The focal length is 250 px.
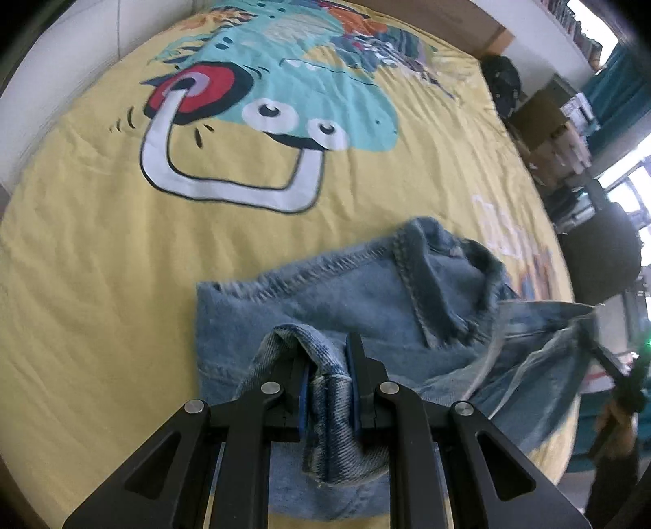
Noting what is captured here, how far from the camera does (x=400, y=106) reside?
17.03 inches

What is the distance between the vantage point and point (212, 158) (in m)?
0.247

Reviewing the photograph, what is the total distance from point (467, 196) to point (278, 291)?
371 mm

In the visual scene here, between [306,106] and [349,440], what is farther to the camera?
[306,106]

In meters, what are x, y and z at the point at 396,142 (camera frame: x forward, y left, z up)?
(0.364, -0.117, 0.216)

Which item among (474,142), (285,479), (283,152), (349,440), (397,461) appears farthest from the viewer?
(474,142)

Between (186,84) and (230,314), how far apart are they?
0.390m

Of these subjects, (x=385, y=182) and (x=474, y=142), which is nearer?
(x=385, y=182)

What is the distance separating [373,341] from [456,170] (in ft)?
1.229

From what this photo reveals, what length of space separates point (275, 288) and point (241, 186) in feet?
0.396

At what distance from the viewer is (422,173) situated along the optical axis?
0.356 metres

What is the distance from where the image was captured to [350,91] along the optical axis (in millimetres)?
391

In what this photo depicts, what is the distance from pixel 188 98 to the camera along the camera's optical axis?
10.56 inches

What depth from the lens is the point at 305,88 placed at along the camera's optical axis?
34.9cm

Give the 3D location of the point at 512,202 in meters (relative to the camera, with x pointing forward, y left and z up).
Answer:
(0.468, -0.454, 0.172)

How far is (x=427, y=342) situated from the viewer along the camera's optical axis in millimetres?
237

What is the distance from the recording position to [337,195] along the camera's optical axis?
0.279 meters
